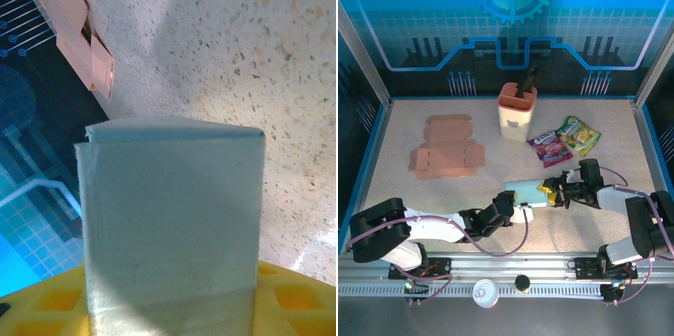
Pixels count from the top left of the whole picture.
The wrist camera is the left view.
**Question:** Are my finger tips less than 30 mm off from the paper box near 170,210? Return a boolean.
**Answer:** false

